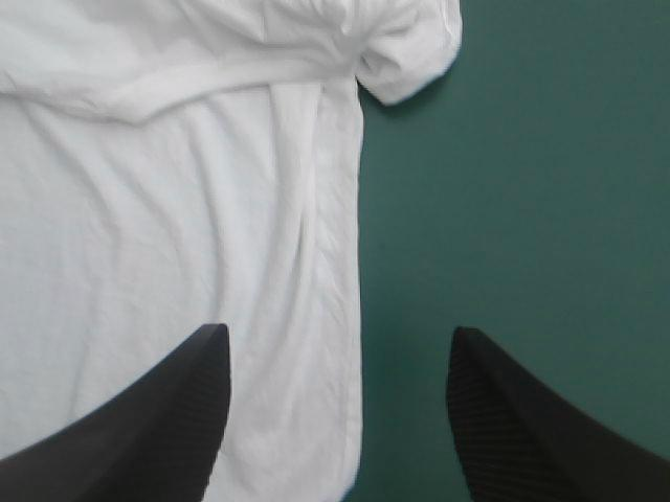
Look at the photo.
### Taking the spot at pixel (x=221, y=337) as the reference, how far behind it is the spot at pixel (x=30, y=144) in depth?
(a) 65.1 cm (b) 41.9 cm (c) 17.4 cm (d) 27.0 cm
(d)

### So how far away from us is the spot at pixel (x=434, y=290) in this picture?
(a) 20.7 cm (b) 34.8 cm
(b)

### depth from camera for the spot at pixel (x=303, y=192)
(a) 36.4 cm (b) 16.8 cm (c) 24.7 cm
(a)

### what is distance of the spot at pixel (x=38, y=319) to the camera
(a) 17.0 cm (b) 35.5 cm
(b)

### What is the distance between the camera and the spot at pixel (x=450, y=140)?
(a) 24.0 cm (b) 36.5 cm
(b)

